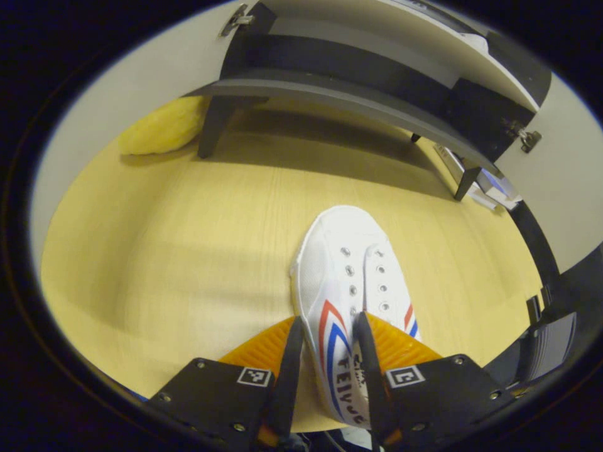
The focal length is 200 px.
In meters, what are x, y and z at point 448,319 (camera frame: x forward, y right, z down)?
(0.169, 0.172, 0.132)

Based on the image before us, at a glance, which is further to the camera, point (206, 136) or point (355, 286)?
point (206, 136)

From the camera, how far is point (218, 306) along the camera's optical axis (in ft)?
0.493

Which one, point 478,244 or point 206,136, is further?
point 478,244

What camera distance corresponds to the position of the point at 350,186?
0.892 feet

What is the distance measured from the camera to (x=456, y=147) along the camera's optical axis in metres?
0.195

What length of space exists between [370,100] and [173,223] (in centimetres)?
28.1

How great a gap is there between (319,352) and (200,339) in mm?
99

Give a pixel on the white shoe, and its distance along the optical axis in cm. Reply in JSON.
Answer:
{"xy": [349, 295], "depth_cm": 14.2}

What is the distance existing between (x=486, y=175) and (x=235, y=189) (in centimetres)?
55.4

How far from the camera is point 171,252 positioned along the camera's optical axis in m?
0.168

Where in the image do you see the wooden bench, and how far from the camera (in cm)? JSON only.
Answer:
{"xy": [179, 250], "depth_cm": 17.1}

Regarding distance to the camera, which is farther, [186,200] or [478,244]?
[478,244]

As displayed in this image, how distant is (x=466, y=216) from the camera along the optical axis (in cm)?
31.0

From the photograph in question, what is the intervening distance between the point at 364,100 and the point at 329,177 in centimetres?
13.2

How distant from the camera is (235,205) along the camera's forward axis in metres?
0.215

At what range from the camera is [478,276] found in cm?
22.0

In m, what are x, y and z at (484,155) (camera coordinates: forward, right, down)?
(0.251, 0.359, -0.168)

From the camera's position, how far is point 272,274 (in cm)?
17.8

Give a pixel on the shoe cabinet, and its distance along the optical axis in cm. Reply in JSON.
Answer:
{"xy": [341, 100], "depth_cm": 16.1}
